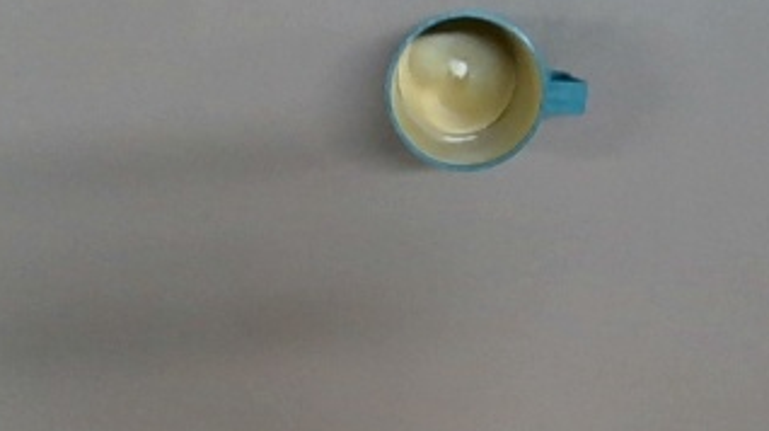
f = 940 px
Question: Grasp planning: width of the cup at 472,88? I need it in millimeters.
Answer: 93 mm

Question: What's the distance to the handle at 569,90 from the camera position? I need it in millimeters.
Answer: 512 mm

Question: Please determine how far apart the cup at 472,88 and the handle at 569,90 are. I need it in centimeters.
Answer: 7.7 cm

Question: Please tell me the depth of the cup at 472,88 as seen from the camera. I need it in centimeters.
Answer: 57.1 cm

